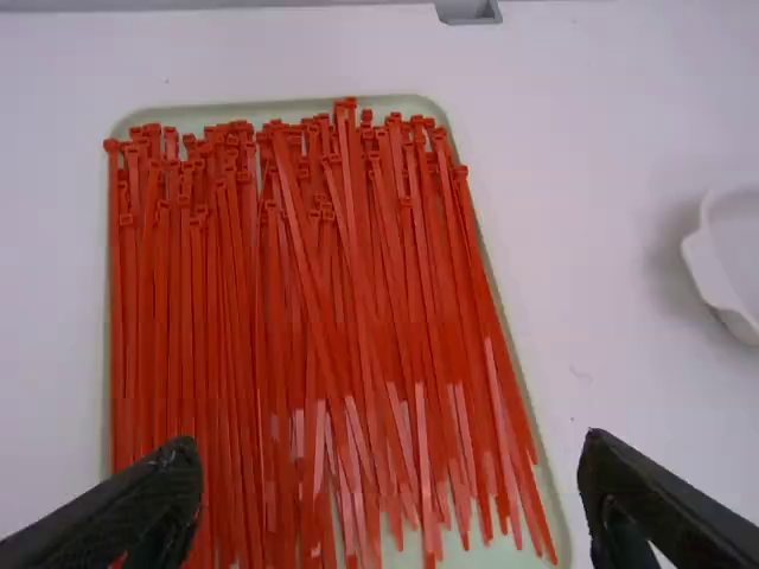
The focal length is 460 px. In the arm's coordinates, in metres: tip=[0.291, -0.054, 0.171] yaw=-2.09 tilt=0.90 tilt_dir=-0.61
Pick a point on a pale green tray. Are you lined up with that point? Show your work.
Pale green tray: pixel (425, 107)
Where the gripper would land if it went straight down: (354, 490)
Offset right in the image ≈ 0.052 m
Offset up in the image ≈ 0.298 m
Image right, in the arm's axes = (cos(yaw), sin(yaw)) = (cos(-2.09), sin(-2.09)) = (-0.496, -0.868)
Image up, in the arm's axes = (-sin(yaw), cos(yaw)) = (0.868, -0.496)
Move = offset right × image right + offset up × image up = 0.052 × (-0.496, -0.868) + 0.298 × (0.868, -0.496) = (0.233, -0.193) m
Target = tip + move = (0.291, -0.054) + (0.233, -0.193) = (0.524, -0.247) m
Distance to move = √(0.233² + (-0.193)²) = 0.303 m
Lined up (within 0.02 m)? 0.303 ≥ 0.02, so no
